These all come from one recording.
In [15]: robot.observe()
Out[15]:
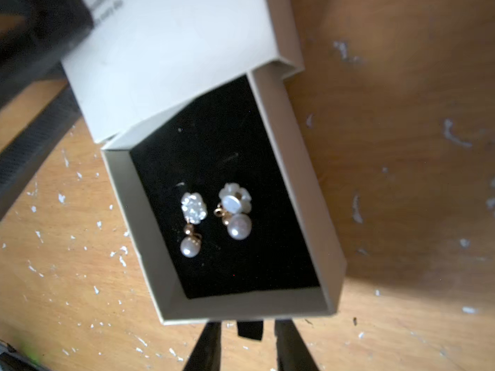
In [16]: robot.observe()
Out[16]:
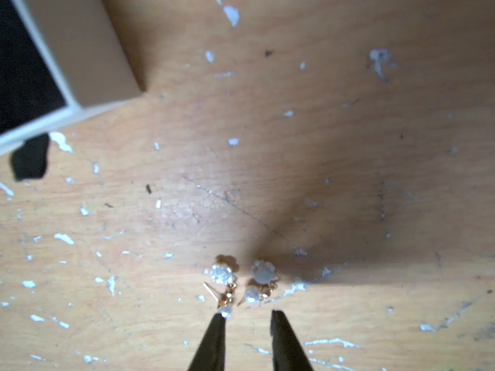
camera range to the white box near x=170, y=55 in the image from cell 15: 3 inches.
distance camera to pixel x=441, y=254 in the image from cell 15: 3 inches.
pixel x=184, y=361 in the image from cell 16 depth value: 6 inches.
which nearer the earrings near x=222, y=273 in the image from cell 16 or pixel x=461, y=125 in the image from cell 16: Pixel x=461, y=125 in the image from cell 16.
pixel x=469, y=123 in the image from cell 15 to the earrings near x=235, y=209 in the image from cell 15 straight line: 3 inches.
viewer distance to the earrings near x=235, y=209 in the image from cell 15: 4 inches.
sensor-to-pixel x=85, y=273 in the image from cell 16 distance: 5 inches.
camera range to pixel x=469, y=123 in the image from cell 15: 3 inches.
